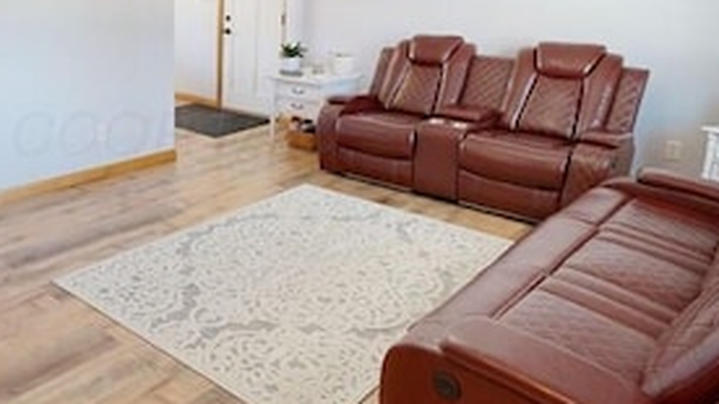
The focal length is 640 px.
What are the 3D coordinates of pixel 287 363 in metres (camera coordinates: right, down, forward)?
(-0.30, 0.60, 2.52)

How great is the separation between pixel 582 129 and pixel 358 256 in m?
1.81

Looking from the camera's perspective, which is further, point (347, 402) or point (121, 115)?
point (121, 115)

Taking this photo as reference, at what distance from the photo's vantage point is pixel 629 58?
4729 mm

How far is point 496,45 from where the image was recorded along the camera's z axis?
5.08 metres

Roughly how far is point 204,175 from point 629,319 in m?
3.05

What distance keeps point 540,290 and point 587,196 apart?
1.14 m

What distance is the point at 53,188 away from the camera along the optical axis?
155 inches

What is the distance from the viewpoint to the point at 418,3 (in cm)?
529

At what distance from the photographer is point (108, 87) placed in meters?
4.15

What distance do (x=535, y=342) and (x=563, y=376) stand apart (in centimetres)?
11

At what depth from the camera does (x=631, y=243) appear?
2780mm

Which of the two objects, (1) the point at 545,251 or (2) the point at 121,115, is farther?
(2) the point at 121,115

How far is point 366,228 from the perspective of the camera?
153 inches

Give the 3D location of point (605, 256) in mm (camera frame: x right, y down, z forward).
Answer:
(798, 170, 2634)

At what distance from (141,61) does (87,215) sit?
1.32 metres

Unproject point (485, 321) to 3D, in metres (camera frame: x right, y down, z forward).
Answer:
(0.28, 0.29, 1.84)

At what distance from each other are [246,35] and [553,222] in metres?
4.06

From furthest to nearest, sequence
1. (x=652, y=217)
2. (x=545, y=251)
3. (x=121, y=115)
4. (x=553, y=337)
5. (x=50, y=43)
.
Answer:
(x=121, y=115)
(x=50, y=43)
(x=652, y=217)
(x=545, y=251)
(x=553, y=337)

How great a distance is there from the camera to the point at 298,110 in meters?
5.34

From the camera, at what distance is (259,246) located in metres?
3.47

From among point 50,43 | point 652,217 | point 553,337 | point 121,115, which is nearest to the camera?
point 553,337

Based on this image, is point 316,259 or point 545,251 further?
point 316,259
